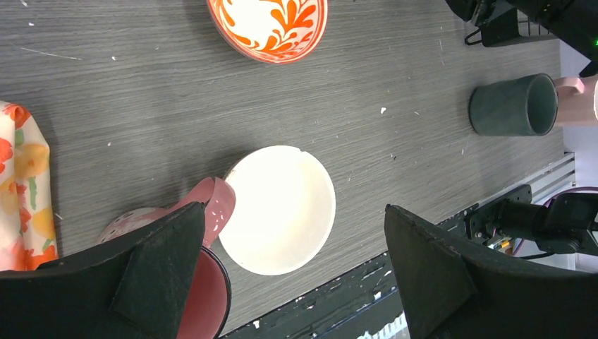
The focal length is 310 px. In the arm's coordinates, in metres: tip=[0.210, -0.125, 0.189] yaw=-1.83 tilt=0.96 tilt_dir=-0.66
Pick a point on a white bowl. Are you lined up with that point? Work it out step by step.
White bowl: at (275, 233)
Spot straight below the gripper: (210, 186)
Offset right in the picture ≈ 0.061 m
Offset up in the picture ≈ -0.049 m
Picture right, in the arm's axes = (cos(yaw), sin(yaw)) = (cos(-1.83), sin(-1.83)) = (-0.256, -0.967)
Picture up, in the arm's axes = (-sin(yaw), cos(yaw)) = (0.967, -0.256)
Move = offset right · picture right + offset up · picture up = 0.061 · (-0.256, -0.967) + (-0.049) · (0.967, -0.256) = (-0.063, -0.046) m
New position = tip + move = (0.210, -0.125) + (-0.063, -0.046) = (0.147, -0.171) m
Length of the move = √((-0.063)² + (-0.046)²) = 0.078 m
Lined up (within 0.02 m)? 0.078 ≥ 0.02, so no
